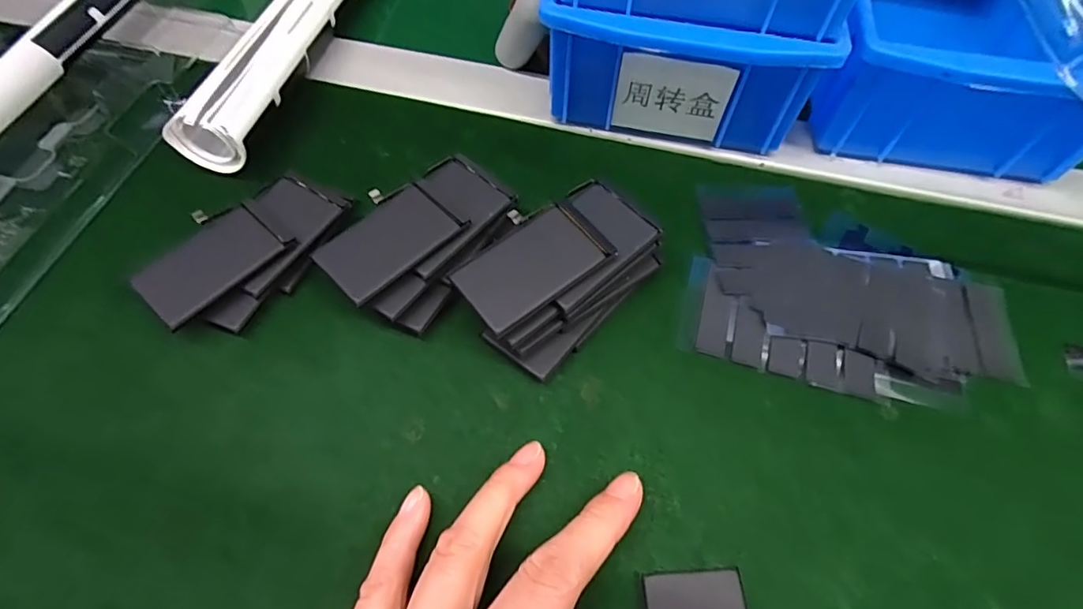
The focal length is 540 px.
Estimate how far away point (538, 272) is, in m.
0.209
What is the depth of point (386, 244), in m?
0.225
